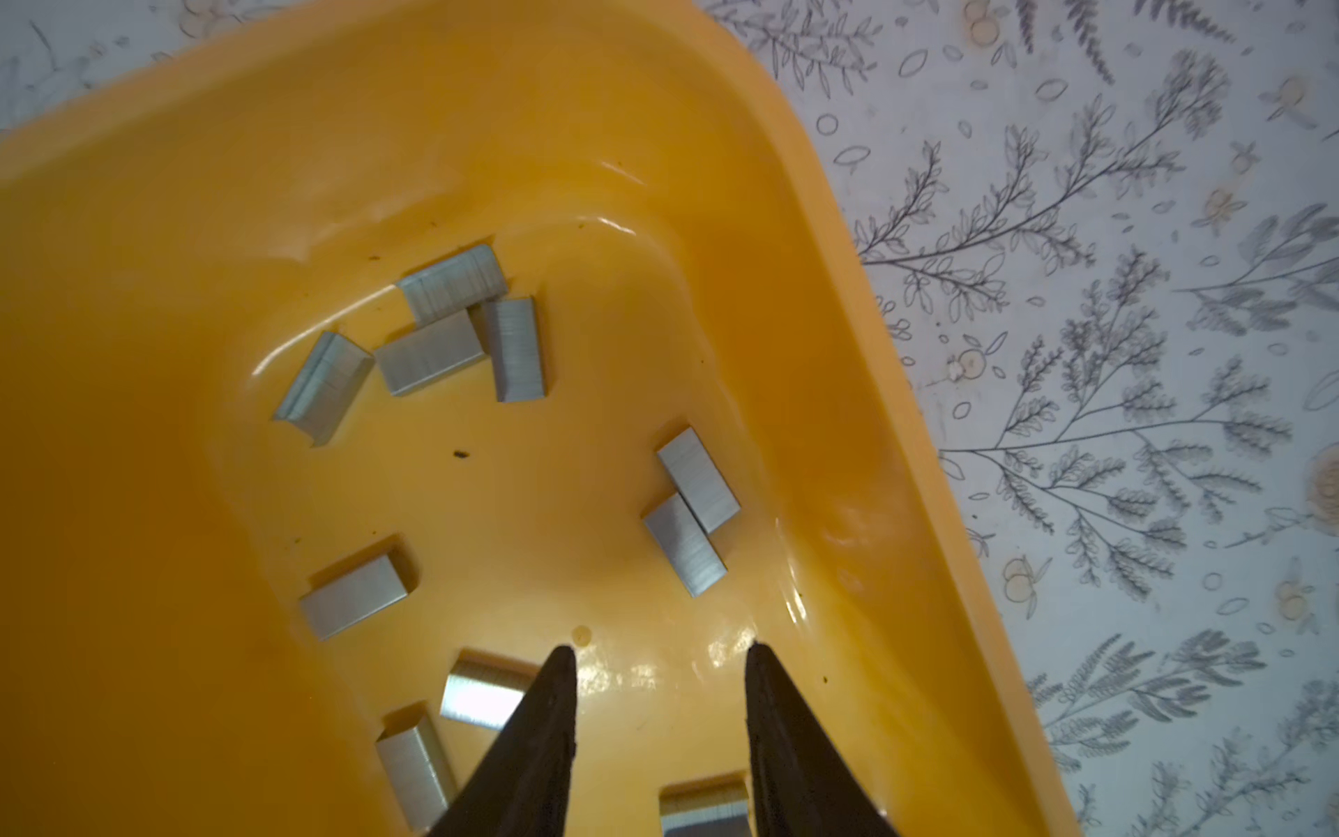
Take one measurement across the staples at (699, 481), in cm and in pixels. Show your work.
Physical size: about 2.7 cm
Opposite edges: (673, 438), (725, 522)
Apparent size = sqrt((725 - 673)^2 + (522 - 438)^2) = 99 px
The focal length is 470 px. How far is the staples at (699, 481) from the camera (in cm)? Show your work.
Distance = focal length * physical size / apparent size = 470 * 2.7 / 99 = 12.8 cm
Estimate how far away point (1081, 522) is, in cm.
15.0
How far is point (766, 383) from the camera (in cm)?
12.3
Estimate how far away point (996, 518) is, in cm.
14.8
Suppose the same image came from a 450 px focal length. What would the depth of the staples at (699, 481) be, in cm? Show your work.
Distance = focal length * physical size / apparent size = 450 * 2.7 / 99 = 12.3 cm
